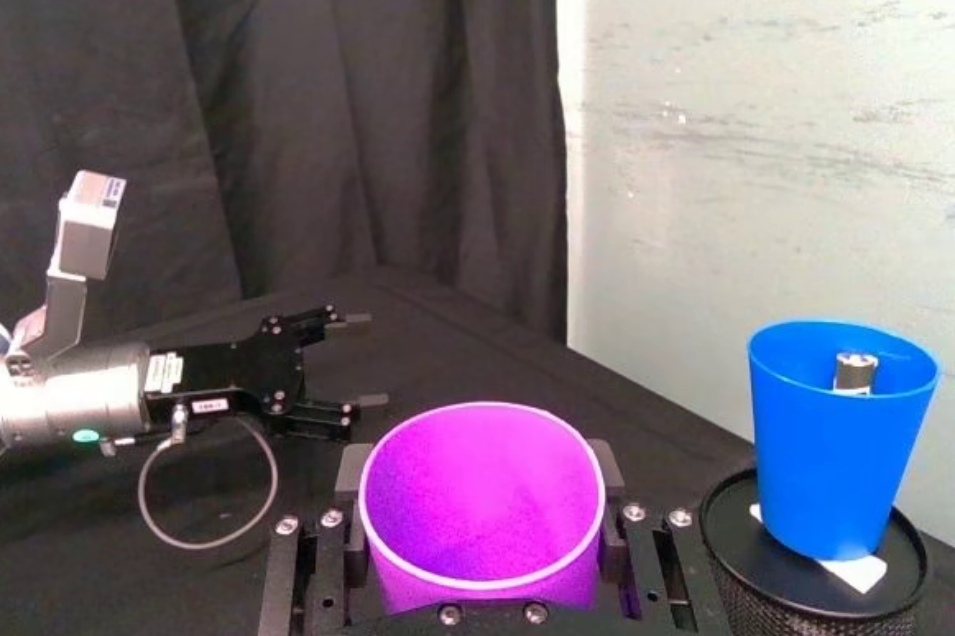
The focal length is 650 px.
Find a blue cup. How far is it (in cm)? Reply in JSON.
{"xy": [832, 449], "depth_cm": 23.3}
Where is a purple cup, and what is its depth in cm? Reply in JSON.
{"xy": [482, 493], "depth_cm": 16.6}
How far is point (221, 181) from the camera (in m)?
0.814
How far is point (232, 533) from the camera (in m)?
0.444
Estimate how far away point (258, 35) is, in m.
0.788
